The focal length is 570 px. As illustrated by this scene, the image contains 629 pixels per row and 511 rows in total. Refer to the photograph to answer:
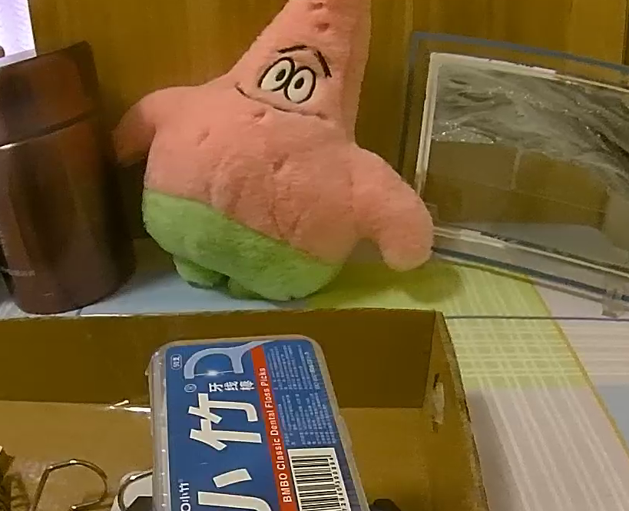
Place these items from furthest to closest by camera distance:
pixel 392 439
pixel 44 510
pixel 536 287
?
pixel 536 287, pixel 392 439, pixel 44 510

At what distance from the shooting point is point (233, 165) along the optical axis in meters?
0.346

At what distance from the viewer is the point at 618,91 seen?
1.235ft

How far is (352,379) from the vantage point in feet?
0.981

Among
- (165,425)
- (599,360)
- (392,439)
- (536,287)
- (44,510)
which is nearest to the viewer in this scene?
(165,425)

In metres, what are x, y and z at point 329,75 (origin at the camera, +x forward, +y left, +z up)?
(0.383, -0.011, 0.124)

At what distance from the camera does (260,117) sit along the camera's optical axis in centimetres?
35.8

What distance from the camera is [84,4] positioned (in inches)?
15.97

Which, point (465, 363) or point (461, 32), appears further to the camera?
point (461, 32)

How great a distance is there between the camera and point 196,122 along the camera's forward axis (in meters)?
0.369

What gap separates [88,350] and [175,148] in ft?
0.491

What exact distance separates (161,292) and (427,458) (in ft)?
0.799

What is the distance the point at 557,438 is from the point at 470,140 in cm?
23.4

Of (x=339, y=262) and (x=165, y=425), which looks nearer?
(x=165, y=425)

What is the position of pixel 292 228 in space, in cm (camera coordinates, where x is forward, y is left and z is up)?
(36.0, 1.3, 1.7)

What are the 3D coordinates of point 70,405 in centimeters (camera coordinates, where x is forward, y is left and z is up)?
(30.9, 14.4, -8.5)

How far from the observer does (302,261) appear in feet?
1.222

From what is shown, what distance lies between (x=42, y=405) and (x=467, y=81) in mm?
374

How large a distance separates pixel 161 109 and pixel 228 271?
13.2 cm

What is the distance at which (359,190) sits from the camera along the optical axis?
1.210ft

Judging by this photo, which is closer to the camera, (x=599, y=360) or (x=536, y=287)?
(x=599, y=360)

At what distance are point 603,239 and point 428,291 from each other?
142 mm

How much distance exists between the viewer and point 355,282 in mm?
421
